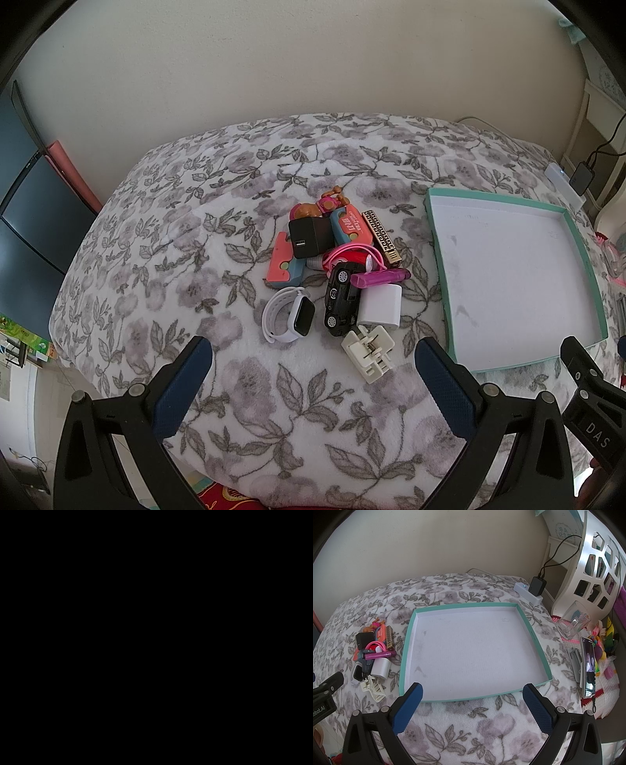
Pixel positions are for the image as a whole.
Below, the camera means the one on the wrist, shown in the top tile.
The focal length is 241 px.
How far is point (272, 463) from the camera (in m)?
0.184
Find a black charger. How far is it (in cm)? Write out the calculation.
Position in the image: (309, 237)
Edge pixels: (307, 217), (315, 257)
Apparent size = sqrt((315 - 307)^2 + (257 - 217)^2) = 41 px
Actual size: about 4.3 cm
Depth = focal length * actual size / apparent size = 241 * 4.3 / 41 = 25.3 cm
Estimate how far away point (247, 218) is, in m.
0.355
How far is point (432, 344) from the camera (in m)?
0.096
